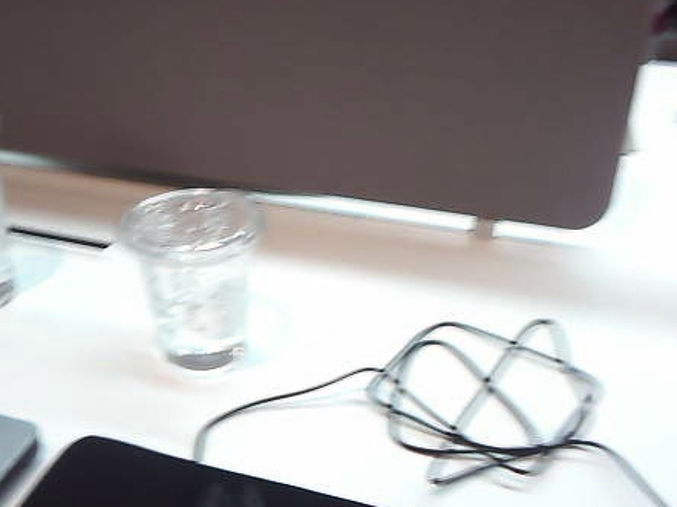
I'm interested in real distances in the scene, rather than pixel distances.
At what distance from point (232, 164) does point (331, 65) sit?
15.0cm

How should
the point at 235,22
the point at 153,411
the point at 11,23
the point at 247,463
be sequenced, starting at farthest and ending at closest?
1. the point at 11,23
2. the point at 235,22
3. the point at 153,411
4. the point at 247,463

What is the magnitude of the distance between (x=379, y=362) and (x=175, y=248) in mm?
168

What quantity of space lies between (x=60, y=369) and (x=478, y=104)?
1.264 feet

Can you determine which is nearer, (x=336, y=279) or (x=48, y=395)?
(x=48, y=395)

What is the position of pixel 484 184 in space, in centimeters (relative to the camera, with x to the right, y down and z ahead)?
(12.8, -6.1, 61.9)

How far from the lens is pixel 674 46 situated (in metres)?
3.142

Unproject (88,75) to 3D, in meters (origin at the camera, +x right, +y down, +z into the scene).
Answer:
(-0.249, -0.177, 0.680)

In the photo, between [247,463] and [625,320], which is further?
[625,320]

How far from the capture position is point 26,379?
1.521 feet

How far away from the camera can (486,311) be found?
21.59 inches

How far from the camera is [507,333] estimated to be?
524mm

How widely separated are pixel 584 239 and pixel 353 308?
24.8 cm

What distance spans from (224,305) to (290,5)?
0.285 meters

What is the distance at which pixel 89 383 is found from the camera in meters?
0.461

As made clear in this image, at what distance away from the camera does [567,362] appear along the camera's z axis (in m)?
0.497

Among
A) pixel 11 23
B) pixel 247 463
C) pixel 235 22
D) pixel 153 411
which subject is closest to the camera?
pixel 247 463

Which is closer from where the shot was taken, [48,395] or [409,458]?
[409,458]

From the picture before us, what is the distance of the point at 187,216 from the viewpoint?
44.8 centimetres

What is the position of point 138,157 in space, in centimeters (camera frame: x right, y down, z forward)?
(-20.8, -10.1, 71.5)

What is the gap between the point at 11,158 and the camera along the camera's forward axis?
79.3cm

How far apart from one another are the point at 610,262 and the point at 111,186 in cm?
50.3

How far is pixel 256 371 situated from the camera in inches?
18.80
